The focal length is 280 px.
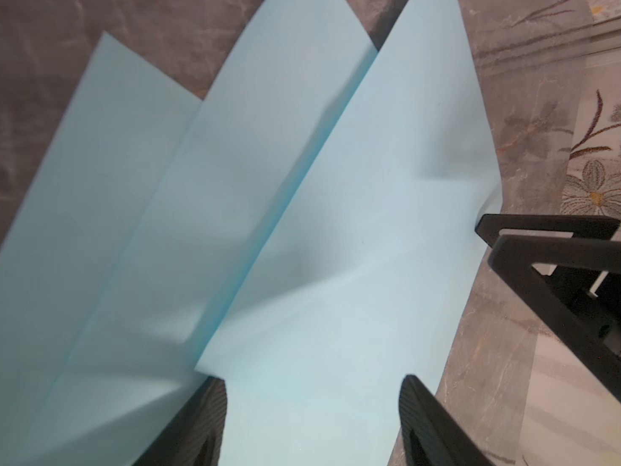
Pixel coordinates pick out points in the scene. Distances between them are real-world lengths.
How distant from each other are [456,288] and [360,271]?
0.12m

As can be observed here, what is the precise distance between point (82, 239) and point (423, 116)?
145mm

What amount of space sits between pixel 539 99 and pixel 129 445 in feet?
1.22

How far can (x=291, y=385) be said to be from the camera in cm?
11.8

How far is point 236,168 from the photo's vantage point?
3.44 inches

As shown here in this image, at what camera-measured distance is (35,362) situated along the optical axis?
6.5 centimetres

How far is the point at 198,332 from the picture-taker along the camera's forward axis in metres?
0.09

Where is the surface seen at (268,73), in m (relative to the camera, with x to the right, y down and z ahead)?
(-0.013, -0.047, 0.088)

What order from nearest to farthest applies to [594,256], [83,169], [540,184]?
[83,169] < [594,256] < [540,184]

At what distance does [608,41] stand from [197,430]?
619mm

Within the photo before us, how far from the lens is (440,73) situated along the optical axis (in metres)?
0.15

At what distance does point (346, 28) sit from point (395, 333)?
0.14 metres

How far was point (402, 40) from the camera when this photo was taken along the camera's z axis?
12.4 centimetres

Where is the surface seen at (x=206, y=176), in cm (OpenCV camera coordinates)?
(-3.0, -1.5, 8.2)

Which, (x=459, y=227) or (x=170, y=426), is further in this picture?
(x=459, y=227)

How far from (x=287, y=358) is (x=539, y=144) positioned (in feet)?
1.07

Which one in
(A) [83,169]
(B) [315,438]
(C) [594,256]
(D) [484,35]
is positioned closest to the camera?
(A) [83,169]

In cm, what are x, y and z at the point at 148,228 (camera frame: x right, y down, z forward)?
(-4.3, -0.1, 7.5)

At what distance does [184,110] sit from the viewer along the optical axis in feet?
0.25

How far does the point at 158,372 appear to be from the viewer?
8.3cm

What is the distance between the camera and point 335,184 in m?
0.11

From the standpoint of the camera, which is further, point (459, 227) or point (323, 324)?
point (459, 227)

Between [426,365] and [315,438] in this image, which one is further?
[426,365]
